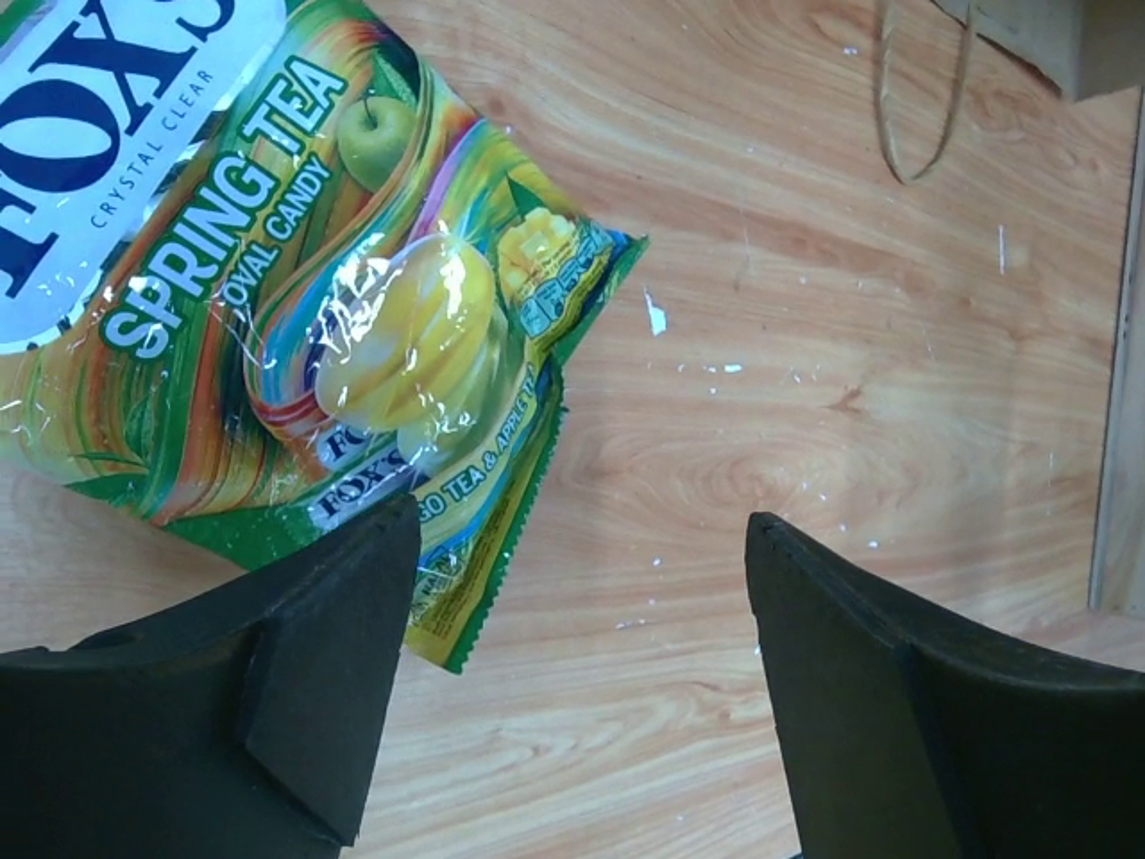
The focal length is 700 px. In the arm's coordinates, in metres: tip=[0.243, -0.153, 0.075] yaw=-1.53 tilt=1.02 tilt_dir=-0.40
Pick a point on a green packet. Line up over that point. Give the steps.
Green packet: pixel (299, 294)
Spot straight below the gripper: (486, 504)
Gap right in the picture: about -0.051 m
Gap up in the picture: about 0.047 m
Picture right, in the arm's axes = (cos(yaw), sin(yaw)) = (cos(-1.53), sin(-1.53)) = (0.041, -0.999)
Picture up, in the arm's axes = (-sin(yaw), cos(yaw)) = (0.999, 0.041)
Move = gap right * picture right + gap up * picture up = -0.051 * (0.041, -0.999) + 0.047 * (0.999, 0.041) = (0.045, 0.053) m
Target = tip + move = (0.243, -0.153) + (0.045, 0.053) = (0.288, -0.100) m
Length of the move = sqrt(0.045^2 + 0.053^2) = 0.070 m
Lined up to begin with (within 0.02 m)? 0.070 >= 0.02, so no
